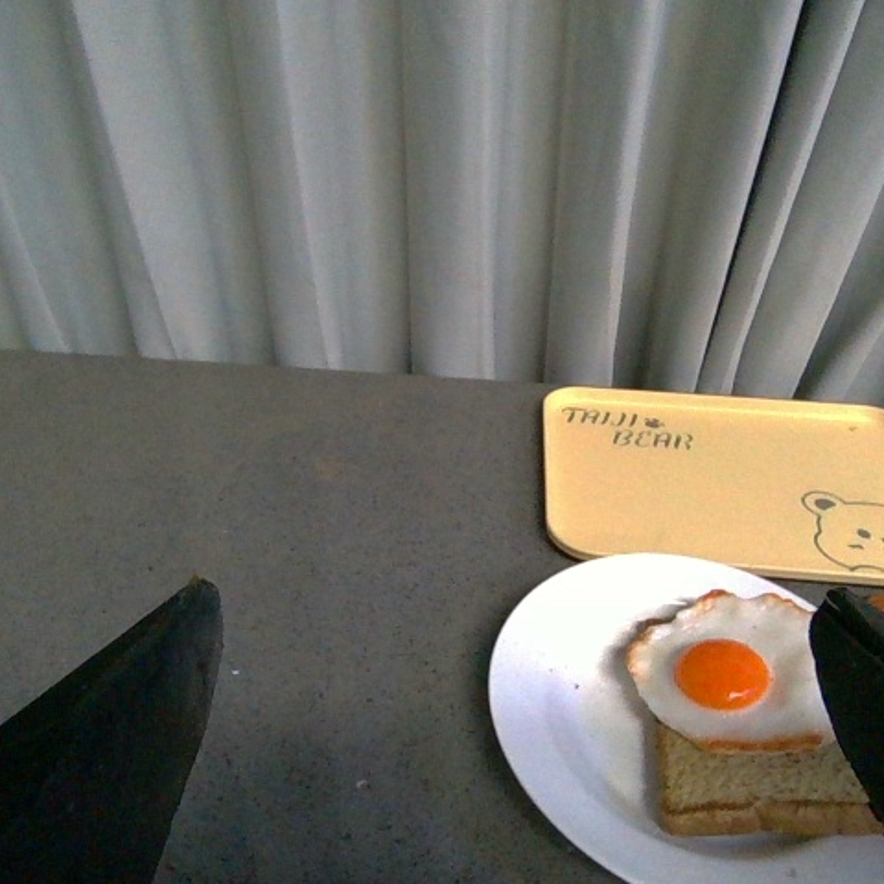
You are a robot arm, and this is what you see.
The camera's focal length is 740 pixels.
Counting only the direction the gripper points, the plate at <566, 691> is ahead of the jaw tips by 19.0 centimetres.
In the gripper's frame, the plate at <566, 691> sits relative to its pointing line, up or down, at 22.8 centimetres down.
